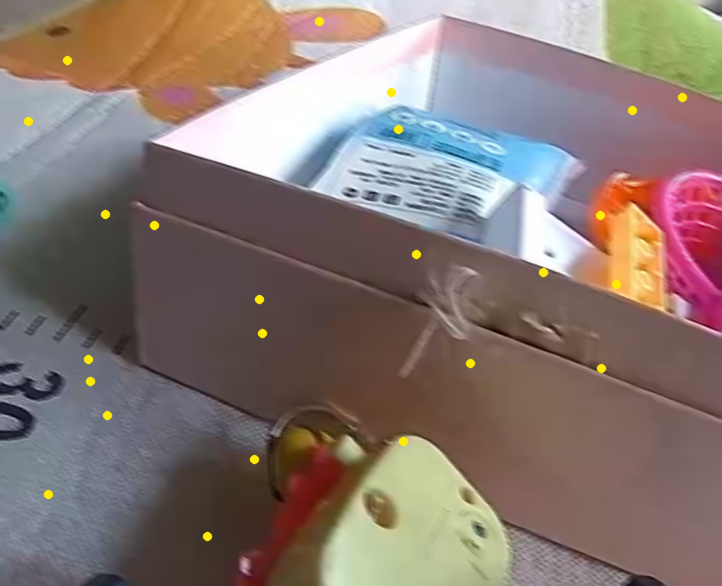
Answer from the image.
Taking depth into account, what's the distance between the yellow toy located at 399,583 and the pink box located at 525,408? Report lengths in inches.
2.1 inches
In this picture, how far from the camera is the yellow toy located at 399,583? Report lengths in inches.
5.3 inches
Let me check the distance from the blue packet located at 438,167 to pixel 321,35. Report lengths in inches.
10.5 inches
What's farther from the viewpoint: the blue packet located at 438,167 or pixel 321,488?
The blue packet located at 438,167
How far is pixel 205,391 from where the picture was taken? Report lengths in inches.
8.7 inches
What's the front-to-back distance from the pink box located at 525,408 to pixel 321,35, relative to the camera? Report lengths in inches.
12.4 inches
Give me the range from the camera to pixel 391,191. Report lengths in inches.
9.6 inches
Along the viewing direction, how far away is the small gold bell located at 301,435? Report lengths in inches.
7.0 inches
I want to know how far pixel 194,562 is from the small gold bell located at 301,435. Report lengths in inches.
1.5 inches
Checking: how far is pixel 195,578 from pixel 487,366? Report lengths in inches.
3.1 inches
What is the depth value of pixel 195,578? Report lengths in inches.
6.7 inches
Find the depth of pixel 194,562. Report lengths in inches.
6.8 inches
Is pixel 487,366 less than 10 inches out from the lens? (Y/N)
Y
